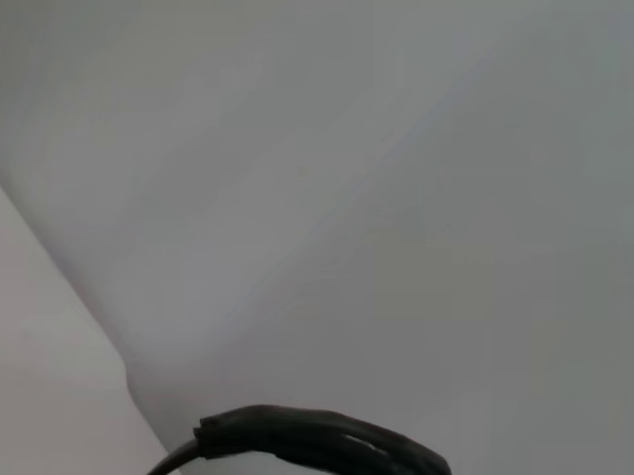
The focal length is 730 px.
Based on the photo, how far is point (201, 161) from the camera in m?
0.587

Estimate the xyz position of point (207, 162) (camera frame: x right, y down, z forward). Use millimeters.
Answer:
(-87, -60, 583)

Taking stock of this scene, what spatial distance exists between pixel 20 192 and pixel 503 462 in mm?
498

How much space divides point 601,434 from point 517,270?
0.103m

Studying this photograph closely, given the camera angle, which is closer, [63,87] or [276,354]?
[276,354]

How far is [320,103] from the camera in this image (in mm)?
543

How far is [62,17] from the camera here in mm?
715

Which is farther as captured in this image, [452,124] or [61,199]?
[61,199]

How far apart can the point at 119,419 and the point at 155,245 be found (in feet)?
0.514

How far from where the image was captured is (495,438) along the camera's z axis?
17.30 inches

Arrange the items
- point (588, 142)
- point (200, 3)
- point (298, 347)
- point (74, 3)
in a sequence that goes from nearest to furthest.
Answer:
point (588, 142) → point (298, 347) → point (200, 3) → point (74, 3)

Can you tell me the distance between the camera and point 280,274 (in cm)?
52.9

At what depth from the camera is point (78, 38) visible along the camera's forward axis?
69.6 centimetres

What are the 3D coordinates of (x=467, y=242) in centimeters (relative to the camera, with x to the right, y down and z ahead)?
(9.6, 0.3, 47.0)

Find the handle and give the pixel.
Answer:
(333, 446)

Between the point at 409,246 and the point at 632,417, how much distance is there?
0.164 metres

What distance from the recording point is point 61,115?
2.248 ft

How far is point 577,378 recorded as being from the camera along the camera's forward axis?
42.6 cm
